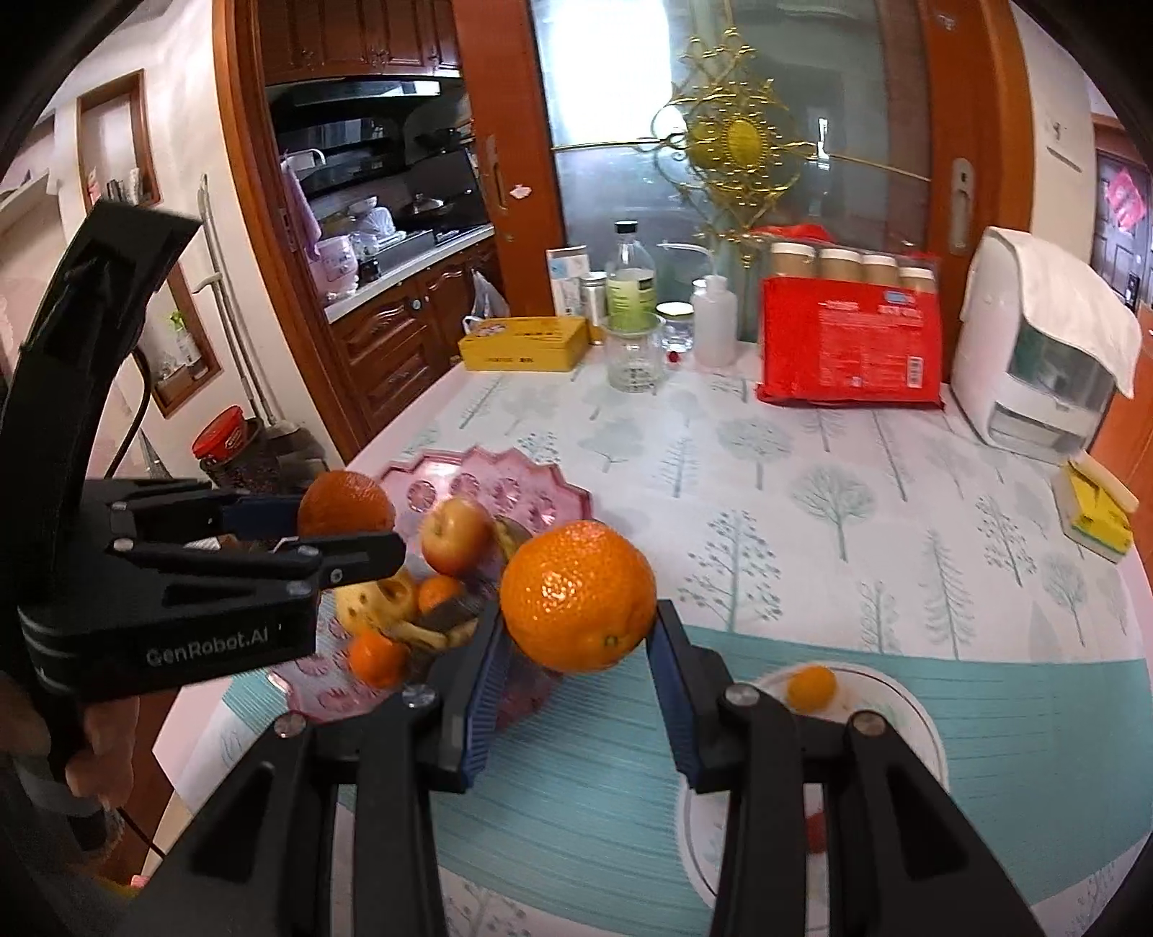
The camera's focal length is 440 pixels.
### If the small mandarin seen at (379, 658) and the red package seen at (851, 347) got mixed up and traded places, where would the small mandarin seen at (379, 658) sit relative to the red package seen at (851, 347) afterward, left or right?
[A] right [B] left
[A] right

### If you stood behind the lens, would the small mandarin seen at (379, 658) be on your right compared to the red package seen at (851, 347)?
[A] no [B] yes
[A] no

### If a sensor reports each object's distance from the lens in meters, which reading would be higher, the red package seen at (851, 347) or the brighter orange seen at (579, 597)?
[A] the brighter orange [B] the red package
[B] the red package

